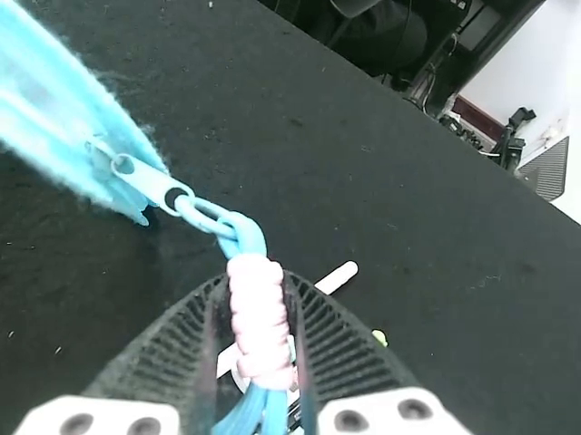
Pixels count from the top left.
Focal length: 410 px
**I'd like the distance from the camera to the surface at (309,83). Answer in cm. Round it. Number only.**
41

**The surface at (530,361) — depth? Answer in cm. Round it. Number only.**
34

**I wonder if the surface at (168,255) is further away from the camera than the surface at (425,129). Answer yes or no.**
No.

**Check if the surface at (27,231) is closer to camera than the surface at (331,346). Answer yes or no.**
No.

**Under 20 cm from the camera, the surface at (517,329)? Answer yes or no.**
No.

